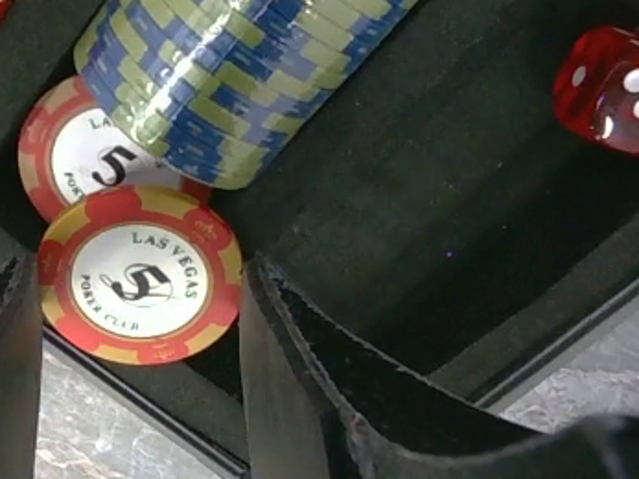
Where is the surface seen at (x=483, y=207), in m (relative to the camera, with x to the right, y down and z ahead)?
(0.032, -0.007, 0.171)

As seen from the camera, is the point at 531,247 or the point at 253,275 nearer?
the point at 253,275

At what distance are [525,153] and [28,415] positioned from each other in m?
0.107

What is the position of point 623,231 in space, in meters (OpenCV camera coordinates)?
(0.051, -0.002, 0.151)

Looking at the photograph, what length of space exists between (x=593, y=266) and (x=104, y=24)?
3.75 inches

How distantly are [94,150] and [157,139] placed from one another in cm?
3.5

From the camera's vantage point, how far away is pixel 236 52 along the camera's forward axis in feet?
0.377

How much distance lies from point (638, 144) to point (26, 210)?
0.370 feet

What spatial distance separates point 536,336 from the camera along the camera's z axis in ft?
0.525

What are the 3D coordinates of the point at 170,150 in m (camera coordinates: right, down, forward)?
(-0.023, -0.014, 0.122)

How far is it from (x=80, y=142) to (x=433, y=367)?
0.270ft

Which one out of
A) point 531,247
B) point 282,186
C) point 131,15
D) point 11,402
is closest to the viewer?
point 11,402

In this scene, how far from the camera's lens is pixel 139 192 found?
141 millimetres

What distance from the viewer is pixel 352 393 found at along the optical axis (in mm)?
87

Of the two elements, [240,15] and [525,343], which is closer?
[240,15]

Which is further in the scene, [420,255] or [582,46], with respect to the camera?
[420,255]

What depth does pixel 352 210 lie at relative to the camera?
171 mm

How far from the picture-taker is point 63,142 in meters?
0.149

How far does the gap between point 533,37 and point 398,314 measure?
0.064 meters

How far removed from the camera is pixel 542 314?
6.21 inches

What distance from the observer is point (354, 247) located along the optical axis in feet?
0.577

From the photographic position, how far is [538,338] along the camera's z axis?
0.526 ft

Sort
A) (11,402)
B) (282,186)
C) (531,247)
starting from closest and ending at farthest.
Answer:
(11,402), (282,186), (531,247)
